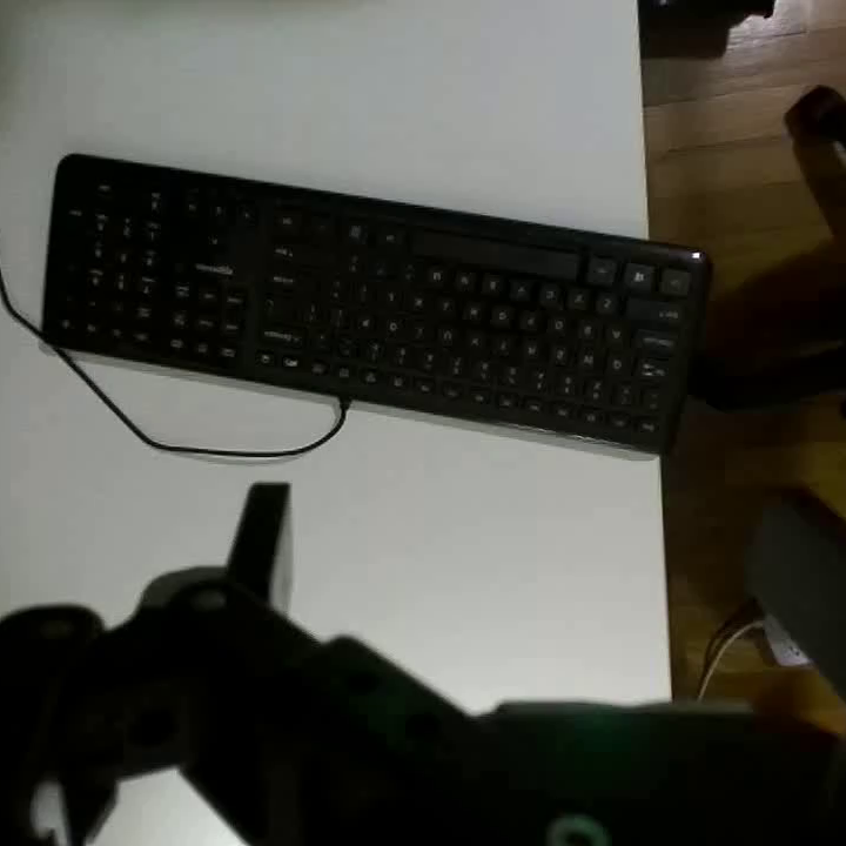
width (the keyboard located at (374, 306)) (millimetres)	137
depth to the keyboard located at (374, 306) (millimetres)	593
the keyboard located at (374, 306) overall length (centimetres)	45.4
